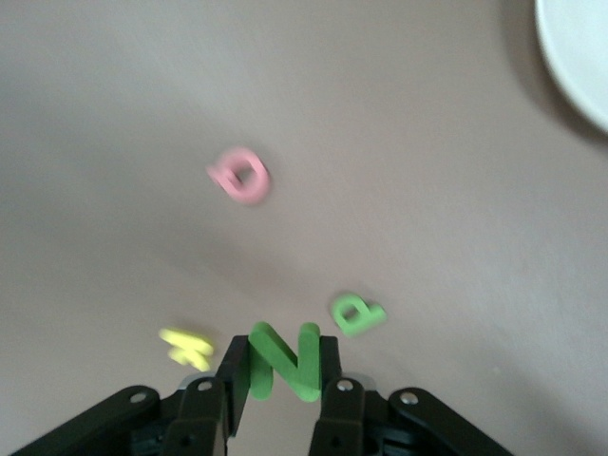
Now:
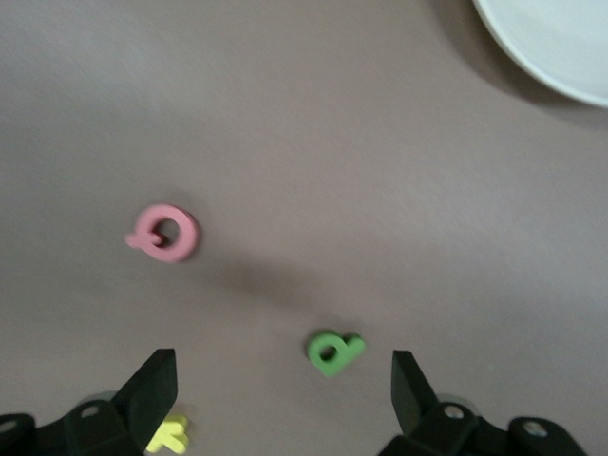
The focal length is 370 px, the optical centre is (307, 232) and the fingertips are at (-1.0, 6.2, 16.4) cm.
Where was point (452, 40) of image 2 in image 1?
[514, 68]
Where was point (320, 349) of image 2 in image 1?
[344, 307]
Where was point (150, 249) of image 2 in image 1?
[226, 185]
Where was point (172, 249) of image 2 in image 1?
[243, 191]
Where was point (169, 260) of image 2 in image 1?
[239, 201]
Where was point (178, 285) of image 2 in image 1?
[239, 224]
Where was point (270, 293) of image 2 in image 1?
[313, 250]
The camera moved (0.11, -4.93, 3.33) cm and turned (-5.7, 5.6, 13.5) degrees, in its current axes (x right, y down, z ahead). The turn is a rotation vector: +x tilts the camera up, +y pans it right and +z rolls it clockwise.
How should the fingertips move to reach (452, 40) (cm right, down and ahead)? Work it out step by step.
Same point in image 1: (514, 68)
Lens distortion: small
With the camera's turn undone = (514, 68) rotated by (5.7, -5.6, -13.5) degrees = (431, -11)
Disparity in y = -11 − 40 = -51 px
Pixels from centre = -11 − 232 = -243 px
Depth = (focal length × move down − pixels from centre × move ahead) ÷ disparity = (370 × (-4.93) − (-243) × 3.33) ÷ (-51) = (-1824.1 − (-809.19)) ÷ (-51) = -1014.91 ÷ (-51) = 19.9 cm
Right of the camera ≈ 7.9 cm
Down from the camera ≈ -10.5 cm
Offset = (right, down, depth) − fingertips = (7.9, -10.5, 19.9) − (-1.0, 6.2, 16.4) = (8.9, -16.7, 3.5) cm
Between the fingers? no
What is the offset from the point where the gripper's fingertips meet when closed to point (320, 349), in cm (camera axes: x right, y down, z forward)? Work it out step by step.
Same point in image 1: (344, 307)
Lens distortion: small
With the camera's turn undone = (344, 307) rotated by (5.7, -5.6, -13.5) degrees = (320, 263)
Disparity in y = 263 − 349 = -86 px
Pixels from centre = 263 − 232 = 31 px
Depth = (focal length × move down − pixels from centre × move ahead) ÷ disparity = (370 × (-4.93) − 31 × 3.33) ÷ (-86) = (-1824.1 − 103.23) ÷ (-86) = -1927.33 ÷ (-86) = 22.4 cm
Right of the camera = (x − centre x) × depth ÷ focal length = (320 − 307) × 22.4 ÷ 370 = 0.8 cm
Down from the camera = (y − centre y) × depth ÷ focal length = (349 − 232) × 22.4 ÷ 370 = 7.1 cm
Offset = (right, down, depth) − fingertips = (0.8, 7.1, 22.4) − (-1.0, 6.2, 16.4) = (1.8, 0.9, 6.0) cm
Between the fingers? no
